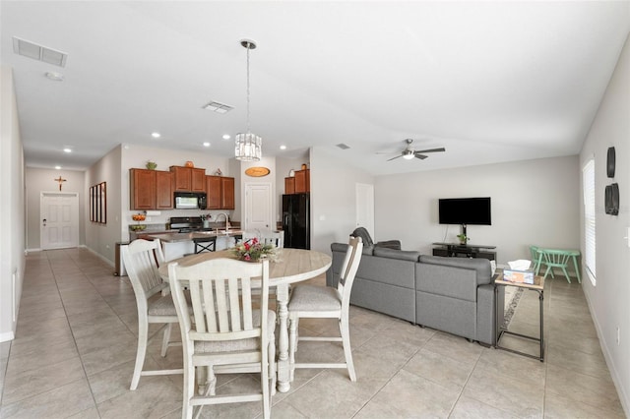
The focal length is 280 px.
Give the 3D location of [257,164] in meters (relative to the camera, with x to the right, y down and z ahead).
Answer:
(-1.47, -1.15, 7.24)

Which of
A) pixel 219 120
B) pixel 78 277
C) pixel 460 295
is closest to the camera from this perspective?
pixel 460 295

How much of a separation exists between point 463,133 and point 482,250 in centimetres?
303

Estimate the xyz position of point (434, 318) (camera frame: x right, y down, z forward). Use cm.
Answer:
(127, 115, 300)

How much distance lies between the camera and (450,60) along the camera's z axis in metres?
2.28

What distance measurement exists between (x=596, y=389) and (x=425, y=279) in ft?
4.64

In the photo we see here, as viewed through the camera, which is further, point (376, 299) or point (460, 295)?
point (376, 299)

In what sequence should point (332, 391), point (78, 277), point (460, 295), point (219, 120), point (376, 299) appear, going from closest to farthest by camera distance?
point (332, 391), point (460, 295), point (376, 299), point (219, 120), point (78, 277)

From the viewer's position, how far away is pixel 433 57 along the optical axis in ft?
7.45

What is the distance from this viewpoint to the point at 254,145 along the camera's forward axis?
117 inches

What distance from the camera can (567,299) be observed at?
13.3 feet

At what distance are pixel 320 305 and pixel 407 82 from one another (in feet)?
7.35

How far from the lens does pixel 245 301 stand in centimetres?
158

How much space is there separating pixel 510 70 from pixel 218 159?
645 centimetres

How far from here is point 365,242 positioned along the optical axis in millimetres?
5402

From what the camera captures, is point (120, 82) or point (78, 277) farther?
point (78, 277)

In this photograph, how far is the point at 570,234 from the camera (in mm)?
5406

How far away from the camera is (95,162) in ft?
26.6

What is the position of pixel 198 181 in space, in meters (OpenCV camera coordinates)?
(-2.79, -0.67, 6.76)

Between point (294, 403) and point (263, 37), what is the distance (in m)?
2.67

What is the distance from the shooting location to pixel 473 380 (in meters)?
2.17

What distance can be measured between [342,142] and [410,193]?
286 centimetres

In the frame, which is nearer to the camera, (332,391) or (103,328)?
(332,391)
